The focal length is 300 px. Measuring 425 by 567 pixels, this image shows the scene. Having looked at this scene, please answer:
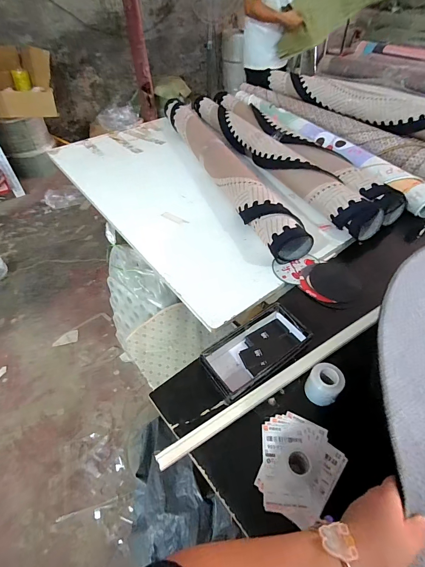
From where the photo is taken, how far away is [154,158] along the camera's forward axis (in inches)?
48.92

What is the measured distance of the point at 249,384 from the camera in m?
0.569

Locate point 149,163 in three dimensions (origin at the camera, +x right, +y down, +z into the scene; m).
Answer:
(-0.254, -0.482, 1.222)

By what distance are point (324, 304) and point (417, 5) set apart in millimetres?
2463

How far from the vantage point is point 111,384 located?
1393 millimetres

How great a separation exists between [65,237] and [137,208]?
4.223ft

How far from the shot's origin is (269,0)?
1.748 meters

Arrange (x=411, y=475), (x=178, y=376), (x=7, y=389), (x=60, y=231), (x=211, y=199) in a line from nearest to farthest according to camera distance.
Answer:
(x=411, y=475) < (x=178, y=376) < (x=211, y=199) < (x=7, y=389) < (x=60, y=231)

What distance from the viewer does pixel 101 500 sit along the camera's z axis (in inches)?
42.80

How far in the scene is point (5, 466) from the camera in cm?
117.6

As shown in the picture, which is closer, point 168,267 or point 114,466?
point 168,267

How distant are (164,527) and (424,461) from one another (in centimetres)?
83.5

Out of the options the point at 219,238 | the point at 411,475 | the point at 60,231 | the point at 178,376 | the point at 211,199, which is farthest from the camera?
the point at 60,231

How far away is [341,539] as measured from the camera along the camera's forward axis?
30.6 centimetres

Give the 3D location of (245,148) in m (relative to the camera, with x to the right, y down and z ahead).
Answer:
(0.127, -0.522, 1.173)

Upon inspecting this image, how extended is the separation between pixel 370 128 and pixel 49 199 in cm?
215.6

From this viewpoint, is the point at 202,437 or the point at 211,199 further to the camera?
the point at 211,199

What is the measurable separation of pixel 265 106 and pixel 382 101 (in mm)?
474

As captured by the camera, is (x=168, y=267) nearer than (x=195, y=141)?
Yes

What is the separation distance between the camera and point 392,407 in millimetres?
393

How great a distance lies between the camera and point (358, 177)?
94.1 cm

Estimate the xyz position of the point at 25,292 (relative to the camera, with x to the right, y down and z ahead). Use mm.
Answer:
(-1048, 49, 1706)

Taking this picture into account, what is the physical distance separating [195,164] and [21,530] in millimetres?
1425
